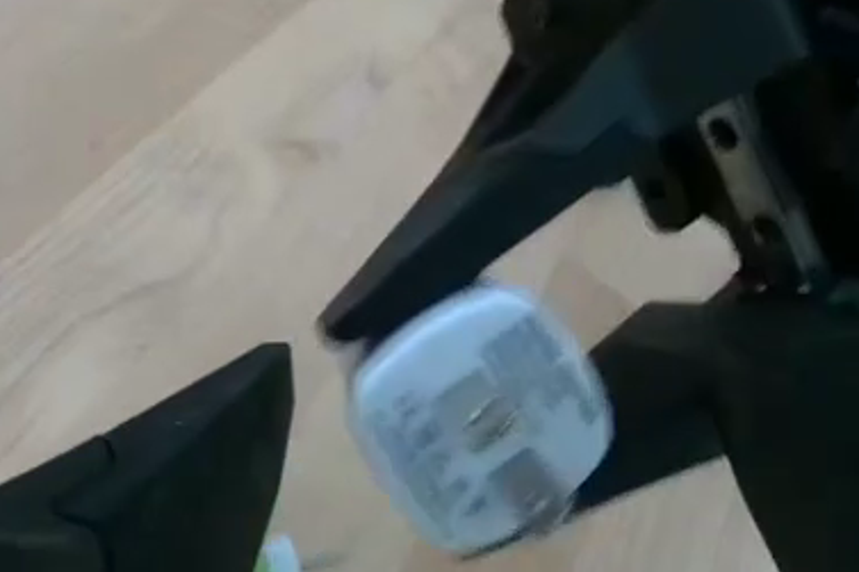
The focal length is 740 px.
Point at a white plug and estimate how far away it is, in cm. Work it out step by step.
Location: (479, 402)
Edge pixels: (386, 488), (585, 356)
Apparent size = √((585 - 386)² + (488 - 356)²) = 239 px
True size ≈ 3.0 cm
Depth = focal length × true size / apparent size = 740 × 3.0 / 239 = 9.3 cm
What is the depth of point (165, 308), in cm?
21.3
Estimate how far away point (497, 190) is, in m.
0.101
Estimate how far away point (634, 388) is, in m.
0.116
